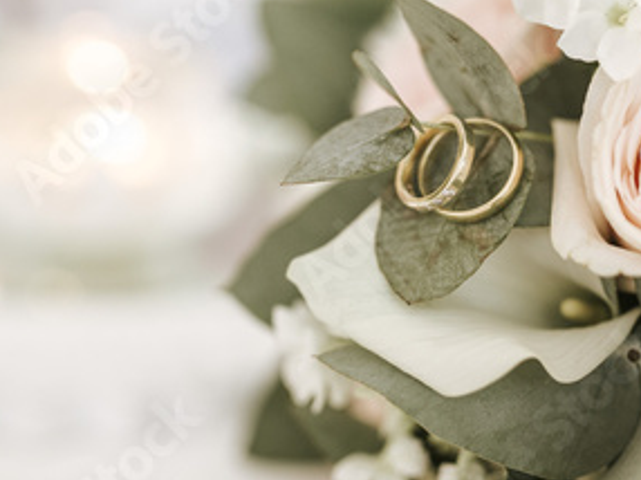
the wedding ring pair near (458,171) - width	2.8 cm.
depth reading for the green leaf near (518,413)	23.9 cm.
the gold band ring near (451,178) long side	2.0 cm.
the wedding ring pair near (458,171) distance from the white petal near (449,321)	3.2 cm.
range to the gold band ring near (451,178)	23.8 cm.
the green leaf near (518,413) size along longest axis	6.5 cm.
